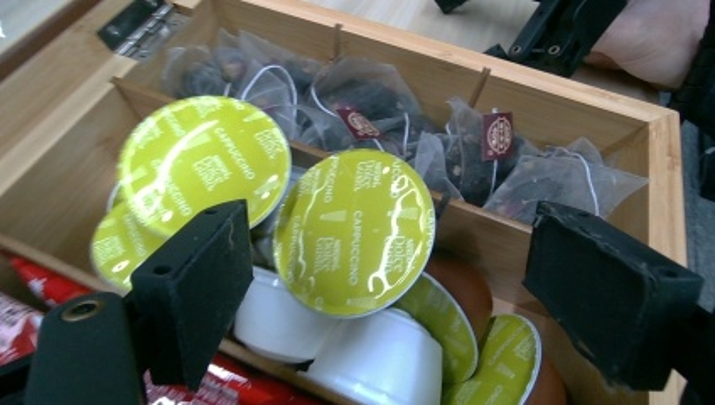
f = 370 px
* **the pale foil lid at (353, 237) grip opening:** 5.3cm
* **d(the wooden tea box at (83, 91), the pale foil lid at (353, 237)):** 12.6cm
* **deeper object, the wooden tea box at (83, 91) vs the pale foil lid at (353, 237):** the wooden tea box
